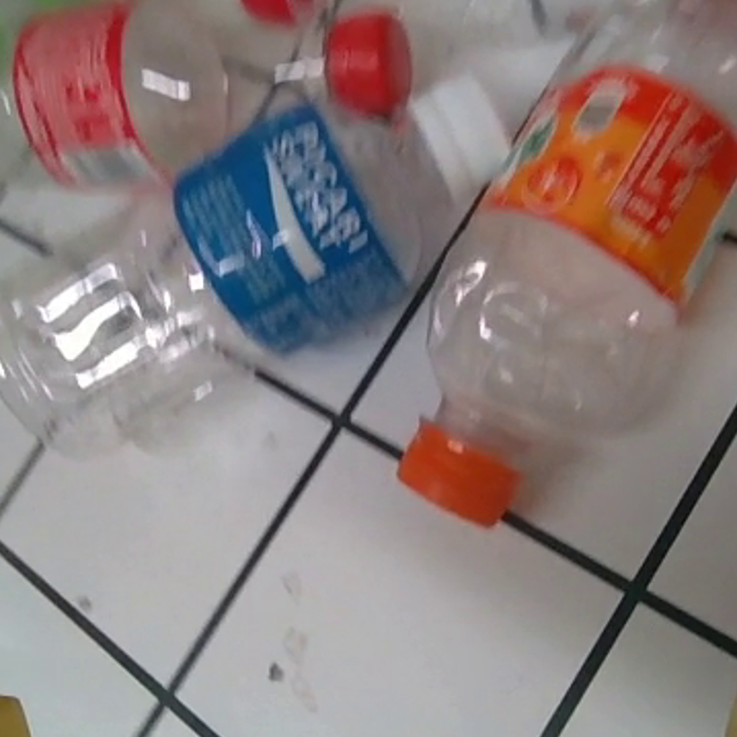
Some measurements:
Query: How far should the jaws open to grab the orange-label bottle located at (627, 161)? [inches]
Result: 2.1in.
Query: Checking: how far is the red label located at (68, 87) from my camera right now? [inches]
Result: 10.1in.
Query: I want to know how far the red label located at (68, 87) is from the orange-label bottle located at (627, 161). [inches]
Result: 7.0in.
